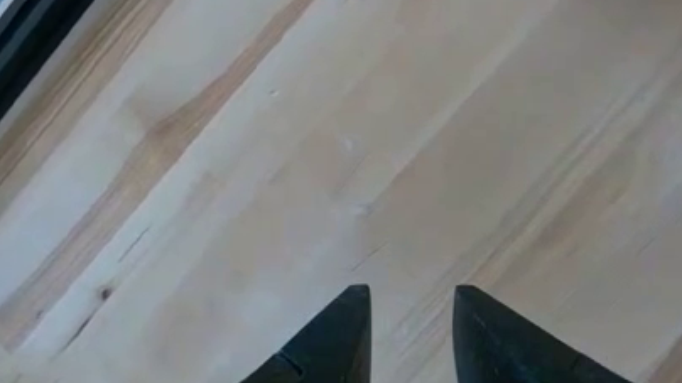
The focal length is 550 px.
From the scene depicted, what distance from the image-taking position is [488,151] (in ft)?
0.805

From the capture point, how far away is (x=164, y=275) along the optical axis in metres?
0.281

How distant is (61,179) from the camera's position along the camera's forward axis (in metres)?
0.299

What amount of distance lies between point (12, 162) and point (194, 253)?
12.0cm

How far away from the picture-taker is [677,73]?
228 mm

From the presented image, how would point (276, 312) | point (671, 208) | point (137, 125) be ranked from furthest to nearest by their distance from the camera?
point (137, 125) → point (276, 312) → point (671, 208)

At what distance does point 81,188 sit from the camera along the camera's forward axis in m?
0.296

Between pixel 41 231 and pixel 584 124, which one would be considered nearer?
pixel 584 124

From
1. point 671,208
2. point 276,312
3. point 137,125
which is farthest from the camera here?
point 137,125

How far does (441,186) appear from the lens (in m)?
0.249

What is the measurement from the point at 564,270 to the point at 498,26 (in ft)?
0.374

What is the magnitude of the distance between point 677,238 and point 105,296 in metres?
0.276

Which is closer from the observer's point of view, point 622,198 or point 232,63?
point 622,198

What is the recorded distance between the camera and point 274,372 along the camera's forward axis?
6.7cm

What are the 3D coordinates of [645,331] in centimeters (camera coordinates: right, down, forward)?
(13.0, 6.0, 22.4)

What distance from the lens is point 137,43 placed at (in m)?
0.293

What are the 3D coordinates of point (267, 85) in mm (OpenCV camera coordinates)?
(-36, -52, 274)

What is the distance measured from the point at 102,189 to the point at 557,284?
0.232 meters

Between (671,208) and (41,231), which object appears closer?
(671,208)

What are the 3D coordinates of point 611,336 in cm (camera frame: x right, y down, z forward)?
(11.7, 6.3, 22.7)

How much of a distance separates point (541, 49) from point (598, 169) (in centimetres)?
5.9

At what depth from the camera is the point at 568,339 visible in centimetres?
23.1

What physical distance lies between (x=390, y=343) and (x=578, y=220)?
0.101m
